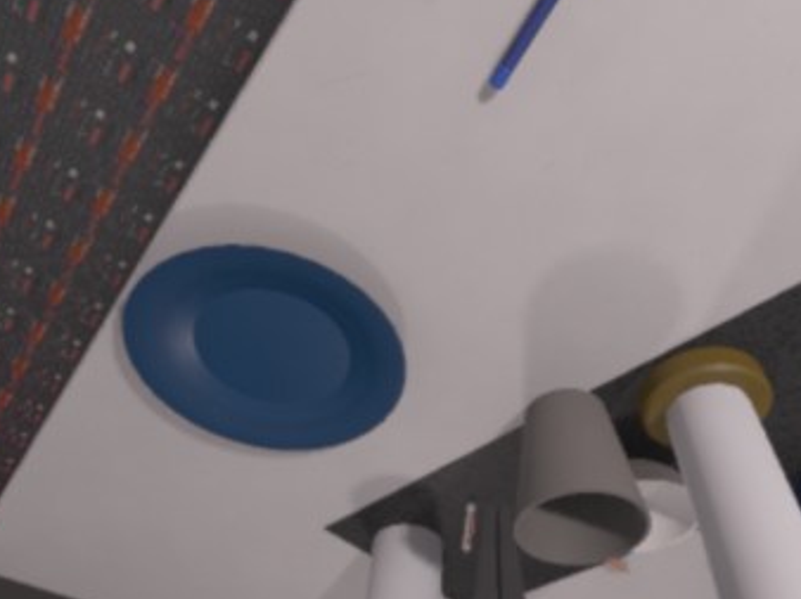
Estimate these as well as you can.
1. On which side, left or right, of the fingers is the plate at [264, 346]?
left
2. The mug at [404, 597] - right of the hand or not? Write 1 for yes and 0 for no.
0
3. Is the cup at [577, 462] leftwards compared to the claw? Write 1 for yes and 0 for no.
0
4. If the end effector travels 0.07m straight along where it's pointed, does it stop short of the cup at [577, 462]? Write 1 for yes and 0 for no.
1
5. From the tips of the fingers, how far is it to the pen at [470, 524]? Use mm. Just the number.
449
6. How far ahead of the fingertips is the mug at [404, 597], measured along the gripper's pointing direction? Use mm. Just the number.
173
